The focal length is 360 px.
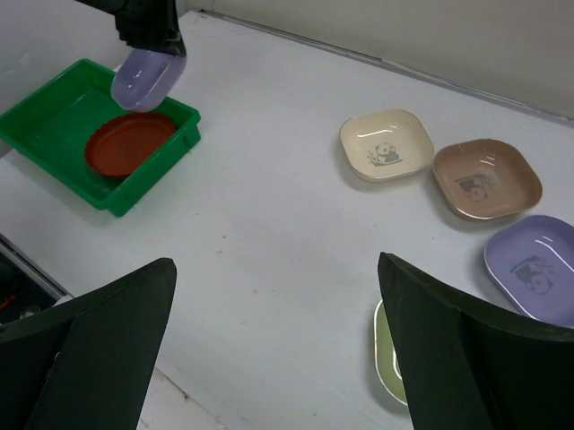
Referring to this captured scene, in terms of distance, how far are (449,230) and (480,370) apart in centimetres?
51.1

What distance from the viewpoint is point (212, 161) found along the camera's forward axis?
2.156 ft

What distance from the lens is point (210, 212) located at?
1.965 ft

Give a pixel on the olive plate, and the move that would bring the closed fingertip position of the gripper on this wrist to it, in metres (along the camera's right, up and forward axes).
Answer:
[387,354], offset (0.132, -0.156, 0.303)

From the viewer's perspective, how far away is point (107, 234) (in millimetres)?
599

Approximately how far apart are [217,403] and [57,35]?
0.814 metres

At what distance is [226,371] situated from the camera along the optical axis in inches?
18.39

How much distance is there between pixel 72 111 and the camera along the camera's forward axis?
0.773 m

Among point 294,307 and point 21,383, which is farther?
point 294,307

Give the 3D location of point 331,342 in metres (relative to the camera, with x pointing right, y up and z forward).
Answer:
(0.057, -0.167, 0.472)

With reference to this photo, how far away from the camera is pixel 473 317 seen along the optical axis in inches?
3.13

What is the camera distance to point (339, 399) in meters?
0.437

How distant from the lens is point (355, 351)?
463 mm

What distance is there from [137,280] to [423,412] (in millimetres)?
95

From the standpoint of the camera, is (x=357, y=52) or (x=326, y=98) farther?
(x=357, y=52)

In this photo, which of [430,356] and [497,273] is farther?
[497,273]

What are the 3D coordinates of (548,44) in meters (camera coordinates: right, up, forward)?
(0.425, 0.284, 0.573)

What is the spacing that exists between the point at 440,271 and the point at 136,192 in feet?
1.661
